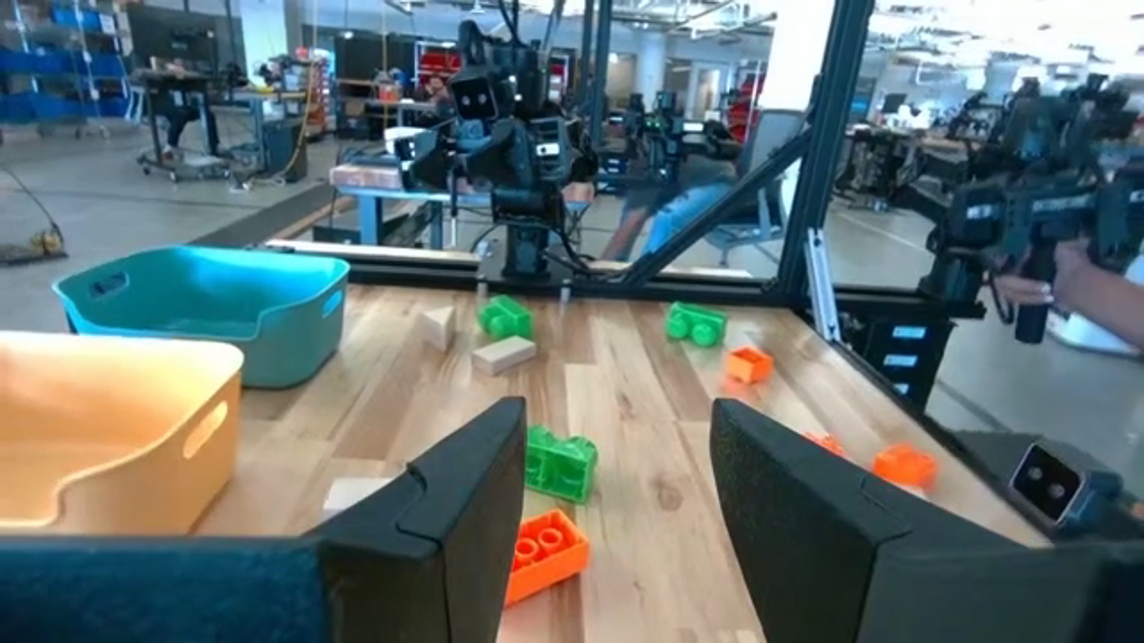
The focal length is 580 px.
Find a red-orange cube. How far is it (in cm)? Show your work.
Pixel: (748, 363)
Endpoints: (729, 355), (768, 374)
Size in pixels = sqrt((768 - 729)^2 + (374 - 355)^2) = 43 px
Actual size ≈ 4.1 cm
Distance from the camera = focal length * actual size / size in pixels = 580 * 4.1 / 43 = 55.3 cm
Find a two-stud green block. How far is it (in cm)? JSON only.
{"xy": [503, 318], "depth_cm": 60.9}
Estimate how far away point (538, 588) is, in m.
0.305
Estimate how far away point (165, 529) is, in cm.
30.0
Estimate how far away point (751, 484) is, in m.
0.088
